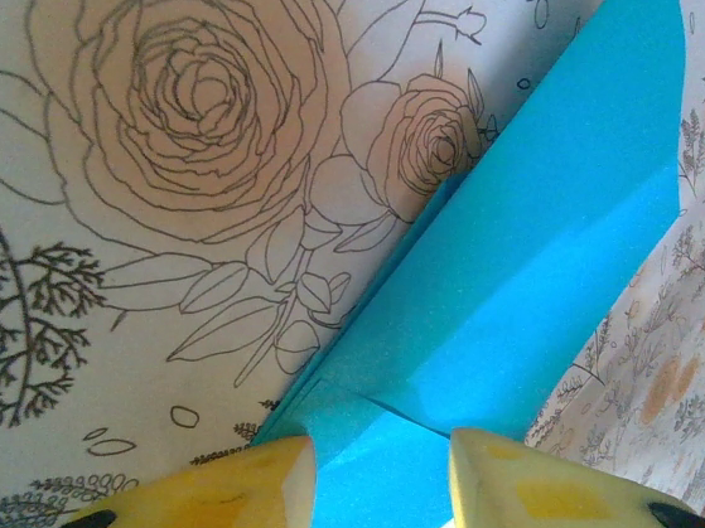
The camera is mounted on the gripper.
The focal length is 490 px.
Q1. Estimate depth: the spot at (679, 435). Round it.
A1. Close to 30 centimetres.

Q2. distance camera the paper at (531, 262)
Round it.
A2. It's roughly 11 centimetres from the lens.

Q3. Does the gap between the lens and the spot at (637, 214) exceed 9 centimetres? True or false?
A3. true

